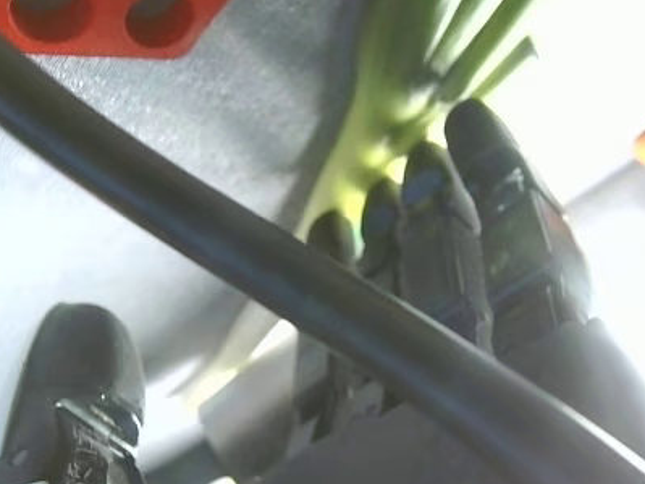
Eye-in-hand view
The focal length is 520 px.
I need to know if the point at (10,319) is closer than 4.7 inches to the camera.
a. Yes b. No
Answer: b
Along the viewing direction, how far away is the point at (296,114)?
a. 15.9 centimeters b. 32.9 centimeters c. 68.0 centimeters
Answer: a
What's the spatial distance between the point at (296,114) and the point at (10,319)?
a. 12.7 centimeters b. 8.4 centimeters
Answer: a
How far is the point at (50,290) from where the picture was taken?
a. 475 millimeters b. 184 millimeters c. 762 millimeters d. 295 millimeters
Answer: b
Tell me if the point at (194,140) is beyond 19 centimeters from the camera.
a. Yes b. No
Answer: b
